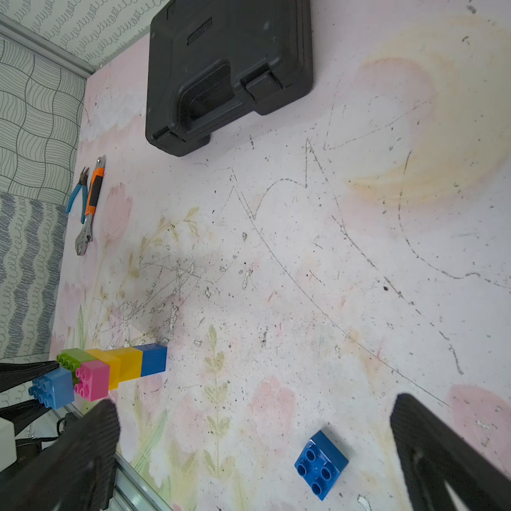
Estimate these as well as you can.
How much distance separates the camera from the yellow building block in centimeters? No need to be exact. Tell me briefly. Roughly 34 centimeters from the viewpoint.
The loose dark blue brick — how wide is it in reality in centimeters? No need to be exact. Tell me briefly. That'd be about 4 centimeters.
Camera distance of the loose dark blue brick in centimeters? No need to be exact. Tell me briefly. The depth is 24 centimeters.
